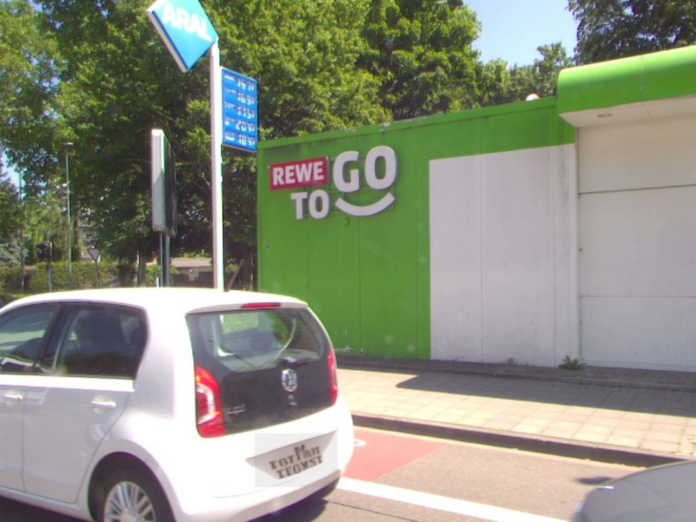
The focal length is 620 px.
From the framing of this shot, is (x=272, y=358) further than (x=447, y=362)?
No

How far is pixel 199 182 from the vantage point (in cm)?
2766

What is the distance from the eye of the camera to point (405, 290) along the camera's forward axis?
10.2 meters

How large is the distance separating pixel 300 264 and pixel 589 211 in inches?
200

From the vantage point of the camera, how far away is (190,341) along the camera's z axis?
324 cm

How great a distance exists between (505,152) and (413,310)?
2776 mm

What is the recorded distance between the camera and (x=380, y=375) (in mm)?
9081

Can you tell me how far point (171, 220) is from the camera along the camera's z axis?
66.2ft

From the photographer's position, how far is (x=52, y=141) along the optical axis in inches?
1574

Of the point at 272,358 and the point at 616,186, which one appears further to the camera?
the point at 616,186

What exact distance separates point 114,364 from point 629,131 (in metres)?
7.40

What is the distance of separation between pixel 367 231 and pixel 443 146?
1890mm

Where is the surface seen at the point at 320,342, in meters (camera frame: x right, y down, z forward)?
(-0.18, 0.53, 4.17)

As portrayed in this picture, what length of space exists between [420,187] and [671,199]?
12.0 ft

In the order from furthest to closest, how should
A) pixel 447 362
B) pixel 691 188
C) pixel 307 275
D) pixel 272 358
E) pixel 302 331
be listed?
1. pixel 307 275
2. pixel 447 362
3. pixel 691 188
4. pixel 302 331
5. pixel 272 358

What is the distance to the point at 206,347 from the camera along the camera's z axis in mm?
3293

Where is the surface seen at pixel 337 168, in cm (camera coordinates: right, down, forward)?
(-18, -152, 1077)

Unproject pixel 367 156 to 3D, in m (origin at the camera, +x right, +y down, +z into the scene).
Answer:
(0.34, -1.68, 10.52)

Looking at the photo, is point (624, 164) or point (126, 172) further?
point (126, 172)

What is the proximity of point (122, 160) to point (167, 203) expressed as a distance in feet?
19.5

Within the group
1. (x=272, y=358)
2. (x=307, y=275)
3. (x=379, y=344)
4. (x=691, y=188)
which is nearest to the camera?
(x=272, y=358)

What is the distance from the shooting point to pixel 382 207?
10.3m

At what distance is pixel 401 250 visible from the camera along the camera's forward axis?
33.4 feet
